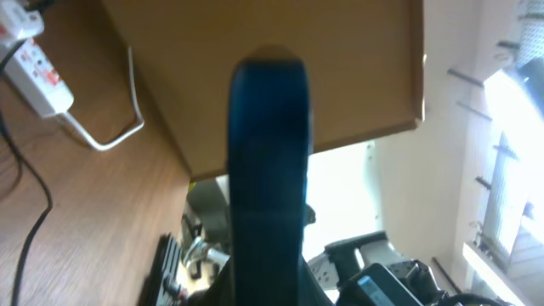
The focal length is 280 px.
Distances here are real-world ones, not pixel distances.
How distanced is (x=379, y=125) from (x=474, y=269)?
11.058ft

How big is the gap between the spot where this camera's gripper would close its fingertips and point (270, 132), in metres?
0.055

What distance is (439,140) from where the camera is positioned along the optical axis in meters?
2.771

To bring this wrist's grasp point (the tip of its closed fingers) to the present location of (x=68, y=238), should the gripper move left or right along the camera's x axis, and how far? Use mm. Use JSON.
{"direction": "left", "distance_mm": 285}

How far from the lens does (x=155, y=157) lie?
71.3 cm

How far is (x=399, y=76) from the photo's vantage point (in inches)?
31.80

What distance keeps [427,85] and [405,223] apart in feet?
5.448

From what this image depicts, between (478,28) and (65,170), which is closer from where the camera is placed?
(65,170)

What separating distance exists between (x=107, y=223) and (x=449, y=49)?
2780 millimetres

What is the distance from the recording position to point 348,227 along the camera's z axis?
327.3cm

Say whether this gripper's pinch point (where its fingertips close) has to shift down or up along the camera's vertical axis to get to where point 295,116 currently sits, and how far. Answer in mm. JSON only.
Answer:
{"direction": "up", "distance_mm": 41}

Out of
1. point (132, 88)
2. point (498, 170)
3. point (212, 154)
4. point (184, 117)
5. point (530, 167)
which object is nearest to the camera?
point (132, 88)

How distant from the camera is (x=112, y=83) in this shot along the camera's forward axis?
24.06 inches

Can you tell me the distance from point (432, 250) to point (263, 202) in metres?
4.229

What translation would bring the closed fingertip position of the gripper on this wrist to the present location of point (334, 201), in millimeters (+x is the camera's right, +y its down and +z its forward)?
(690, 496, 2991)

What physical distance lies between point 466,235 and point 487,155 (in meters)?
1.174

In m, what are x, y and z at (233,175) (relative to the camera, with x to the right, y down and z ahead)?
(-0.008, 0.005, 0.058)

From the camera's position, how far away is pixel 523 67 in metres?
1.780

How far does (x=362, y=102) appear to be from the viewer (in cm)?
84.7

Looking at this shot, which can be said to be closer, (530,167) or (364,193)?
(530,167)

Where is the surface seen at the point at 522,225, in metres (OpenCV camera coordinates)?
(2.202, 0.636, 2.411)

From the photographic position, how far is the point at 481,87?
2.382 metres

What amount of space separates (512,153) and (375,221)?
149.2 cm

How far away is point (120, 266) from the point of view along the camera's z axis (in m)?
0.465

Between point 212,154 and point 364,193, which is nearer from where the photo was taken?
point 212,154

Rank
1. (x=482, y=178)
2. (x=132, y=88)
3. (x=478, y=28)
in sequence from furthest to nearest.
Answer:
(x=482, y=178) > (x=478, y=28) > (x=132, y=88)

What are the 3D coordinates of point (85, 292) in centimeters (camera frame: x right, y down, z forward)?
(-26.2, 19.5, 38.2)
